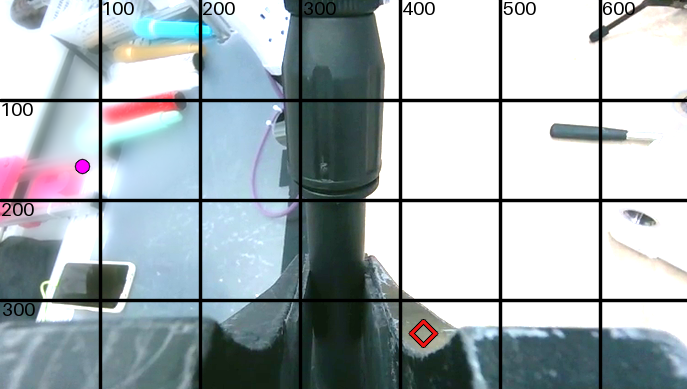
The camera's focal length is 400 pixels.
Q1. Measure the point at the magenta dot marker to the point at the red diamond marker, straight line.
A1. 930mm.

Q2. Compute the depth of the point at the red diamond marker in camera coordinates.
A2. 76mm.

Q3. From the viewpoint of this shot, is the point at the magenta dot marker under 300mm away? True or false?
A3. False.

